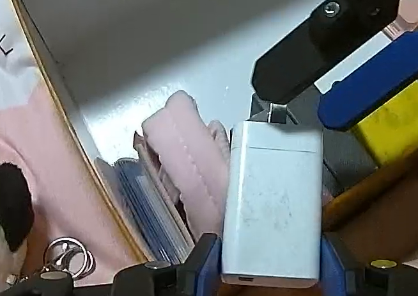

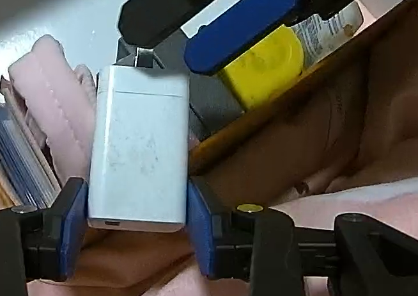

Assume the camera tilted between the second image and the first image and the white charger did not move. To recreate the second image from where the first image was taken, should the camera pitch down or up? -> Down
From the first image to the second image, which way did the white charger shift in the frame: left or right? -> Left
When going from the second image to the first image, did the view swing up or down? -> Up
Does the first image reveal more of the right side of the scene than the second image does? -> No
